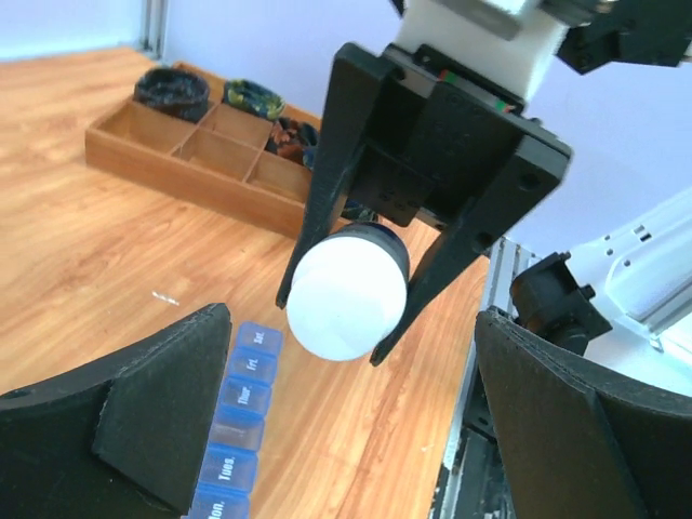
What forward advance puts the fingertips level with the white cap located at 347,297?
0.8 centimetres
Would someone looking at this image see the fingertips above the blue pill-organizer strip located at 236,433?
yes
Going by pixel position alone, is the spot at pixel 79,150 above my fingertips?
yes
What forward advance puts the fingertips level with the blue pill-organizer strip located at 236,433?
2.0 centimetres
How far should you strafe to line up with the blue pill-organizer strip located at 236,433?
left by 8.6 centimetres
